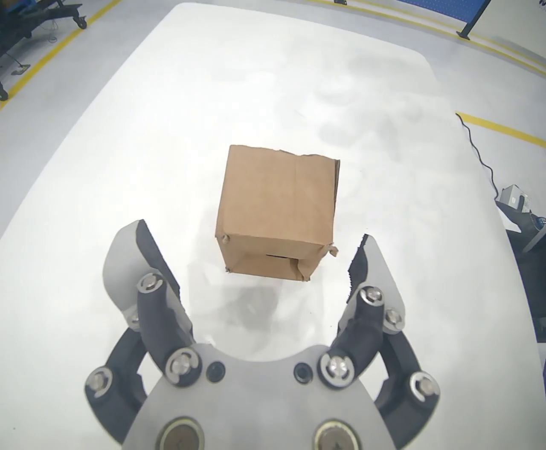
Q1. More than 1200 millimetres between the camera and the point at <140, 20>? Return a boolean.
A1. true

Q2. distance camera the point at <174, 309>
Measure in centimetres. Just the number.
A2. 7

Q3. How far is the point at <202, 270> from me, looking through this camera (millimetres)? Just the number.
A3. 190

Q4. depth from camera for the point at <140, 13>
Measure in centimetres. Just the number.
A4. 165

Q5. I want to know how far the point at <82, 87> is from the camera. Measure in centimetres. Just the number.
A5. 119

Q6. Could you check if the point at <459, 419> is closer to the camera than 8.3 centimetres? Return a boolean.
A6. false

